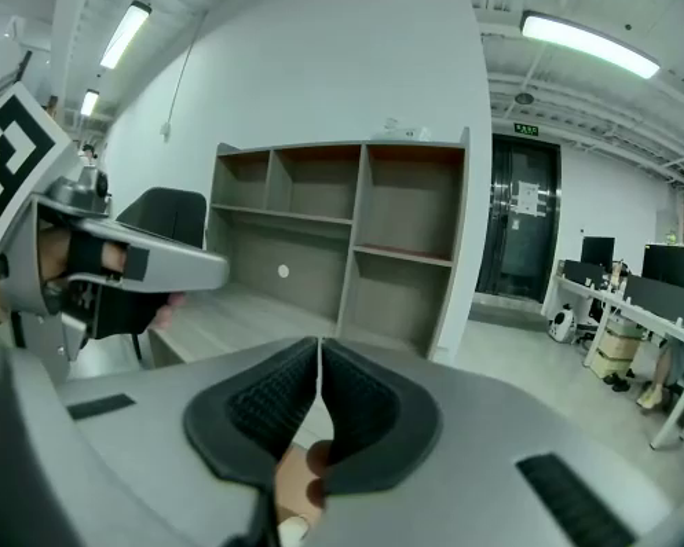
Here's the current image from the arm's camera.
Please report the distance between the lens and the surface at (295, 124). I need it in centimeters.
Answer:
Roughly 64.0 cm from the viewpoint.
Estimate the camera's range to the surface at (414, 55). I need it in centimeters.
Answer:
It's roughly 43.8 cm from the lens.
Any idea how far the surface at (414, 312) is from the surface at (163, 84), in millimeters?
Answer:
I get 2575 mm.
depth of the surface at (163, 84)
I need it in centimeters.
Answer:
Around 98.1 cm.
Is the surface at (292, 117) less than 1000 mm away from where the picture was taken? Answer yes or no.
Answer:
Yes
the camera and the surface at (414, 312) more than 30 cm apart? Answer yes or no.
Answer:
Yes
